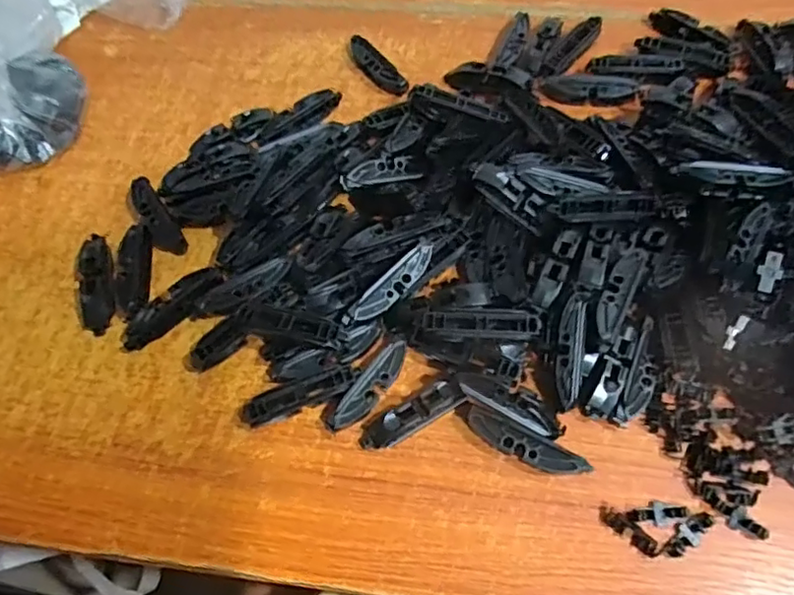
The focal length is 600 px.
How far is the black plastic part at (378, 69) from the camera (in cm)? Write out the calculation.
Endpoints: (349, 40), (405, 93)
Physical span ≈ 6.9 cm
Apparent span = √((405 - 349)² + (93 - 40)²) = 77 px
Depth = focal length × physical span / apparent span = 600 × 6.9 / 77 = 53.8 cm
